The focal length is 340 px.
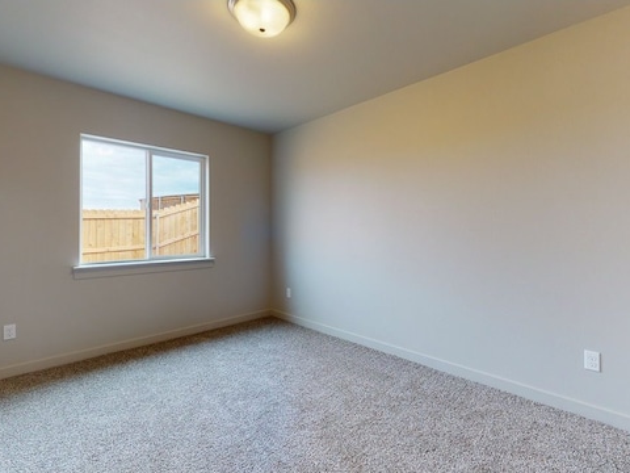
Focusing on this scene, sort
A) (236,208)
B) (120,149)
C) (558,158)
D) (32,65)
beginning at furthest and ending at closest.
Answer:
(236,208) → (120,149) → (32,65) → (558,158)

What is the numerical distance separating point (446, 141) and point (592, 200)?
1067mm

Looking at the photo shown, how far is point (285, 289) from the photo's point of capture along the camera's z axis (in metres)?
4.27

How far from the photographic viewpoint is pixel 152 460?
169 centimetres

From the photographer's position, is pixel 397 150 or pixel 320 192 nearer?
pixel 397 150

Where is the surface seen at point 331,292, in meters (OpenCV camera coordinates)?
(0.18, 0.61, 3.69)

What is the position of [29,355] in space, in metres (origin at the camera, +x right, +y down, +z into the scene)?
(-2.26, 0.94, 2.75)

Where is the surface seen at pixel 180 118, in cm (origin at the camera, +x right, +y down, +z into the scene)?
(-140, -123, 359)

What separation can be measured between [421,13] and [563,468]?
8.17 feet

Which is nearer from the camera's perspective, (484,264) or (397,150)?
(484,264)

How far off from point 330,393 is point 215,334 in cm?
177

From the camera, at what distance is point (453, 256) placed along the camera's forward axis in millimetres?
2658

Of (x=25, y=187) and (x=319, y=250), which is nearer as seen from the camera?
(x=25, y=187)

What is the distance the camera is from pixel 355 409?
216 centimetres

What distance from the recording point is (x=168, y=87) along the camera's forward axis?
2.97 meters

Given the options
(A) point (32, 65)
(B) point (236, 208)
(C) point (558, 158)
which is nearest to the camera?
(C) point (558, 158)

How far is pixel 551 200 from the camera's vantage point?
2153 mm

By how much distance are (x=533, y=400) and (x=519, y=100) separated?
2014 millimetres

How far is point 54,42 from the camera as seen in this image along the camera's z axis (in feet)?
7.53

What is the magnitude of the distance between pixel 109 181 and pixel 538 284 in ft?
12.0

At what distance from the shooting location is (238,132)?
13.4ft

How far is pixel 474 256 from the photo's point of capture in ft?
8.32

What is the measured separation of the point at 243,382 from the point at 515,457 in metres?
1.76
